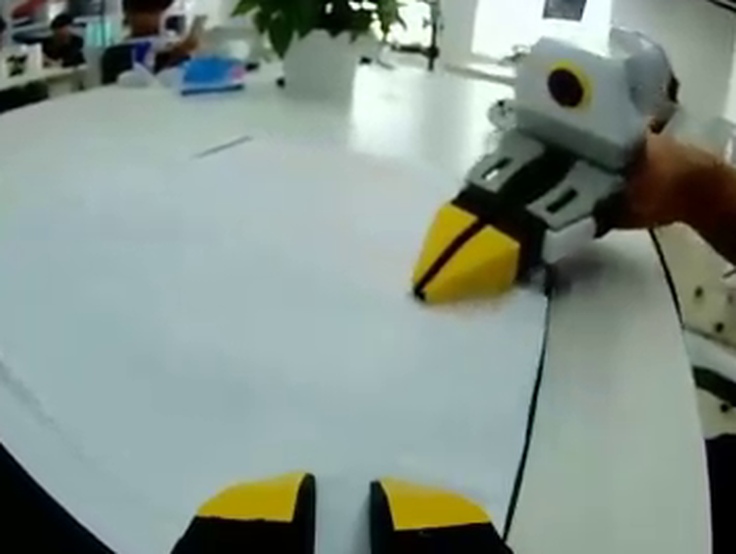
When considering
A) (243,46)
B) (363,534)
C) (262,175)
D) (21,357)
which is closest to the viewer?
(363,534)

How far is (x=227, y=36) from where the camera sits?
1.161m

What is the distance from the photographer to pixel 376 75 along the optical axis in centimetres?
126.0

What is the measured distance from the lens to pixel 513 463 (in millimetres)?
133

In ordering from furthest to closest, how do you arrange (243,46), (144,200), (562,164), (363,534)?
1. (243,46)
2. (144,200)
3. (562,164)
4. (363,534)

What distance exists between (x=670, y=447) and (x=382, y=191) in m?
0.263

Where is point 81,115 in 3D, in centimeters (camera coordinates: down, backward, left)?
(-28.2, -59.4, 47.7)

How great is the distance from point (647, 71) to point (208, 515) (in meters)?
0.267

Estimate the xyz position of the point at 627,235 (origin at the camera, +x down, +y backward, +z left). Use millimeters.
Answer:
(-39, -346, -234)

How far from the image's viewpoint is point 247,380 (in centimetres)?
15.2

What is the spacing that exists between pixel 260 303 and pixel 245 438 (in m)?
0.075

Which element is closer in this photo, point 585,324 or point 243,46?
point 585,324

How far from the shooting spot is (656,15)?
140.30 inches

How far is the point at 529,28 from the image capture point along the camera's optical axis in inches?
162.22

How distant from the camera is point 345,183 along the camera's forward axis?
341 mm

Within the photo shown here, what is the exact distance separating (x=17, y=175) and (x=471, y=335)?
1.433 feet

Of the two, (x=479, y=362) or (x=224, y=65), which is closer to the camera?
(x=479, y=362)

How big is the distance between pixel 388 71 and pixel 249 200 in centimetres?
133.8

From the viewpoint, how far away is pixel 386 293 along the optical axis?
0.211 m

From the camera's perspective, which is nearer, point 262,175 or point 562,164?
point 562,164

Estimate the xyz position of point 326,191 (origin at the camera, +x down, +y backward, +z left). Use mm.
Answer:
(-63, -320, 30)

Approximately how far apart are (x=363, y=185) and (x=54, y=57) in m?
3.355

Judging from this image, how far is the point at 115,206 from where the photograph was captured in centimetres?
27.0
